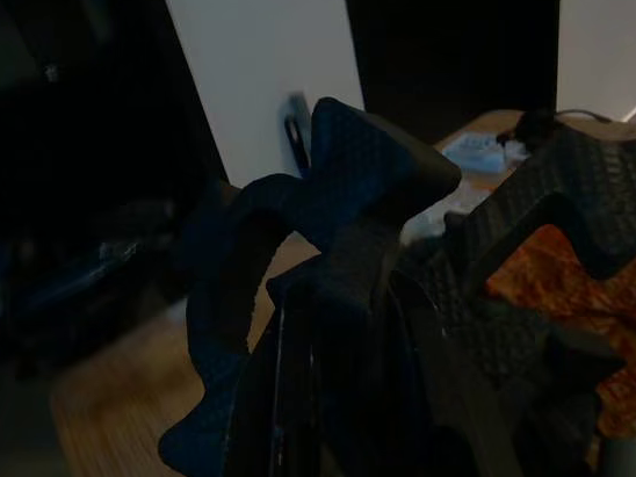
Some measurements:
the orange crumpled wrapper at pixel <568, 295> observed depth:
239 mm
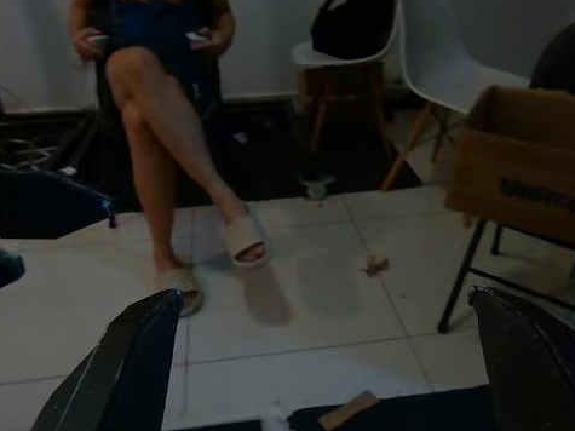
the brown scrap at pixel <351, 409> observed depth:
969 mm
